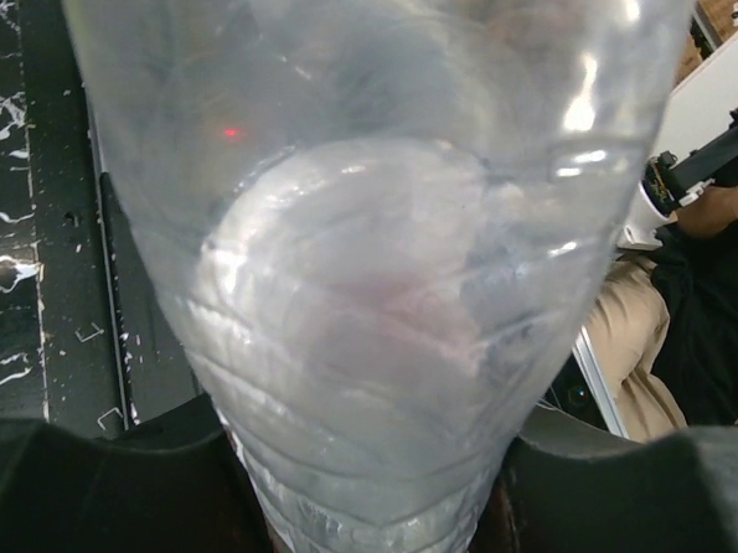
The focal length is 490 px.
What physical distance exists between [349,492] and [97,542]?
0.121 ft

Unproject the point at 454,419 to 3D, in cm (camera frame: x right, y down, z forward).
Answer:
(1.1, 1.8, 6.1)

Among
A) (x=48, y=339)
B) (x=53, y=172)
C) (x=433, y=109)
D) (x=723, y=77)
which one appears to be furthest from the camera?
(x=723, y=77)

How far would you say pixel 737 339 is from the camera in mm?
797

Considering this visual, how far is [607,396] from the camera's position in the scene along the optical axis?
2.104 ft

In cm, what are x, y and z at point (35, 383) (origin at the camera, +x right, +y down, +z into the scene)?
(-19.1, 6.2, 27.7)

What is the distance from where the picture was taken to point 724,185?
80.9 centimetres

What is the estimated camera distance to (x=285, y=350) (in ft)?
0.195

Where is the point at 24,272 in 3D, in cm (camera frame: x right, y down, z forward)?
(-21.1, -0.3, 29.7)

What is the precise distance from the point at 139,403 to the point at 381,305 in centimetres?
29.5

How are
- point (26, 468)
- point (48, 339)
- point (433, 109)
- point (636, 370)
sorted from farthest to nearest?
1. point (636, 370)
2. point (48, 339)
3. point (433, 109)
4. point (26, 468)

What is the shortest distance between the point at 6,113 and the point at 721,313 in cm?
99.8

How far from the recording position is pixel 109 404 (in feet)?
0.991

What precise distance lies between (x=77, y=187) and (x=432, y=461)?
37.5cm

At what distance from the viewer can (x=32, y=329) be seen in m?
0.287

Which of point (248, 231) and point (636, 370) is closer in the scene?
point (248, 231)

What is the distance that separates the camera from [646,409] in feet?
2.593

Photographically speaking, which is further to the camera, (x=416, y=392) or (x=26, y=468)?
(x=416, y=392)

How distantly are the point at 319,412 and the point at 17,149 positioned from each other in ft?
1.193

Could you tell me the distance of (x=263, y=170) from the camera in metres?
0.060

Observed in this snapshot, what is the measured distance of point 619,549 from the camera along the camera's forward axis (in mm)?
29

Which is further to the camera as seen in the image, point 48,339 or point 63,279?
point 63,279

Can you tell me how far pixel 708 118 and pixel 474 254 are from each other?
2.286 meters
